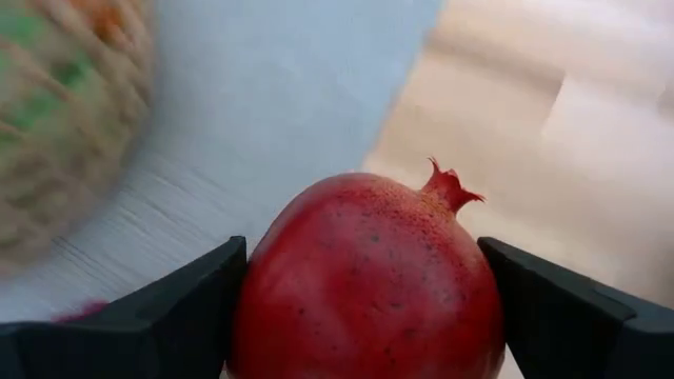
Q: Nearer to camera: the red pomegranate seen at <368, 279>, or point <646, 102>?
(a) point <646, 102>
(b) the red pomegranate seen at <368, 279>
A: (b)
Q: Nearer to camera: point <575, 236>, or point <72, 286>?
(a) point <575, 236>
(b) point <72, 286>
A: (a)
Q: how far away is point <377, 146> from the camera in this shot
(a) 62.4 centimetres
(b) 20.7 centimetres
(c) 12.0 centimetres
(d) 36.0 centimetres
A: (b)
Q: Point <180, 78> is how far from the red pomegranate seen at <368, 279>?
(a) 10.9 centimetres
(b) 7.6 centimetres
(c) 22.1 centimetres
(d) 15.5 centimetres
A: (c)
